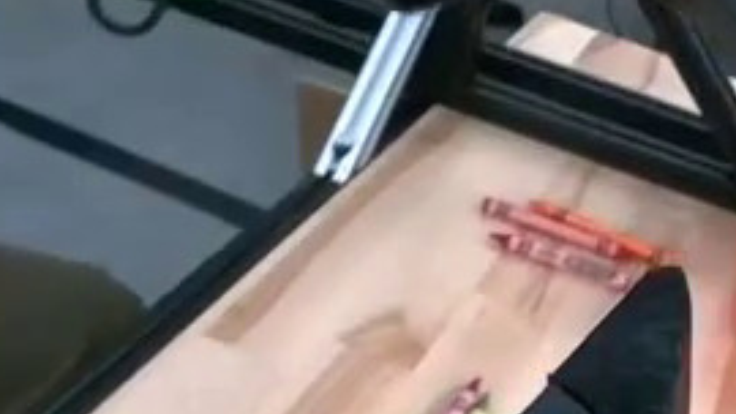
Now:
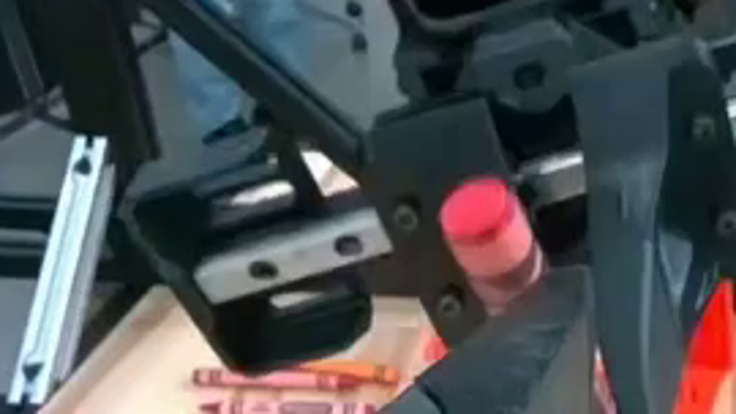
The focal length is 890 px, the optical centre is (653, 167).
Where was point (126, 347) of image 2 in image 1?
[414, 156]
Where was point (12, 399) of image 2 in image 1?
[318, 170]
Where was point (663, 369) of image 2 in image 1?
moved
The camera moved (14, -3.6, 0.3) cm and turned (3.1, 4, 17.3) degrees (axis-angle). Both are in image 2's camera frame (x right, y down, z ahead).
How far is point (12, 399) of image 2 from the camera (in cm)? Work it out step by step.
Same point in image 1: (318, 170)
Lens distortion: too large to triangulate
Depth: about 47.5 cm
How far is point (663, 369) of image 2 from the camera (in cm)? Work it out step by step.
Same point in image 1: it moved, so can't triangulate
Depth: about 14.1 cm
